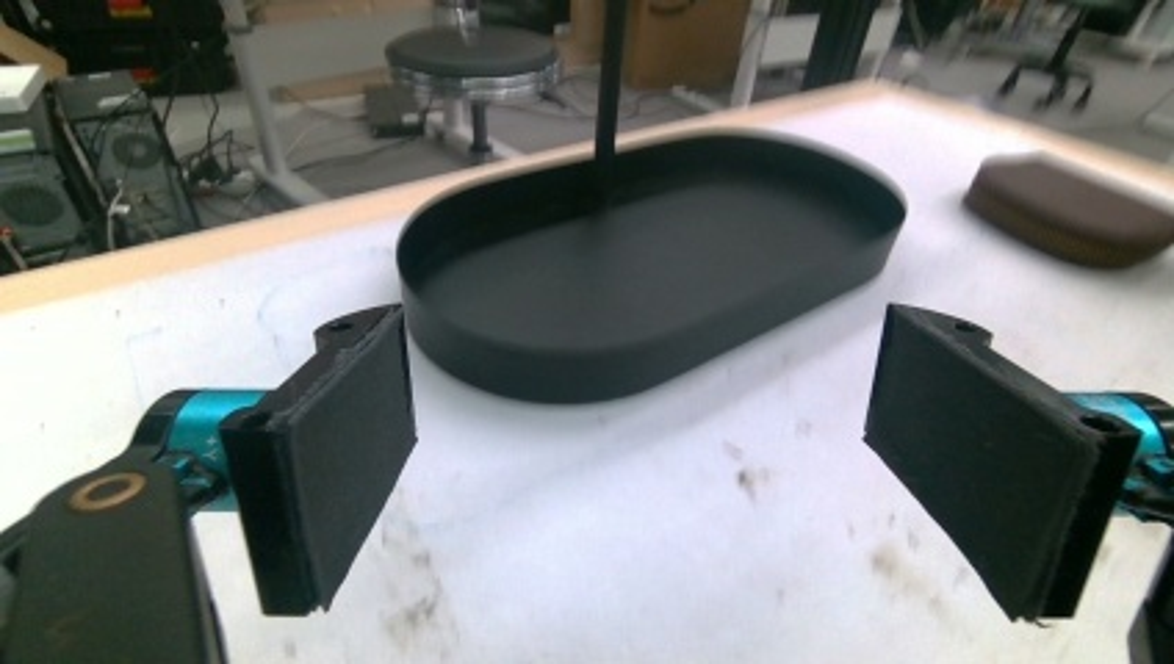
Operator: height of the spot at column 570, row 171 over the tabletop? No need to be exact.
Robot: 3 centimetres.
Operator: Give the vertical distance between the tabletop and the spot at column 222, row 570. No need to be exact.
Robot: 0 centimetres.
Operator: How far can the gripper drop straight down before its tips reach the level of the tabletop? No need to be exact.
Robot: 10 centimetres.
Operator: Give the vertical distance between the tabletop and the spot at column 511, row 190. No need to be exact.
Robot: 2 centimetres.
